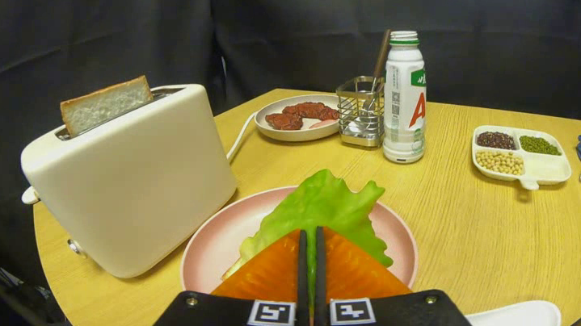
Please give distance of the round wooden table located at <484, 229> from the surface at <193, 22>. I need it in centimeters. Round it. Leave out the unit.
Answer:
103
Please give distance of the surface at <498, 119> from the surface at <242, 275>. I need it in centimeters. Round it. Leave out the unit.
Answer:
53
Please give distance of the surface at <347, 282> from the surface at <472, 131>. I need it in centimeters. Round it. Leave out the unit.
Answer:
43
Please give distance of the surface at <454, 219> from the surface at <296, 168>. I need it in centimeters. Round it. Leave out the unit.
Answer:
23
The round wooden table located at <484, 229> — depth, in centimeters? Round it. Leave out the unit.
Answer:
22
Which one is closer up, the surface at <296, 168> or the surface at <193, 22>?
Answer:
surface at <296, 168>
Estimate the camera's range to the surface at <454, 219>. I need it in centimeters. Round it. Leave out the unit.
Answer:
24
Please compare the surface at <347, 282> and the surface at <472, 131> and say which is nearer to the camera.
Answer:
surface at <347, 282>
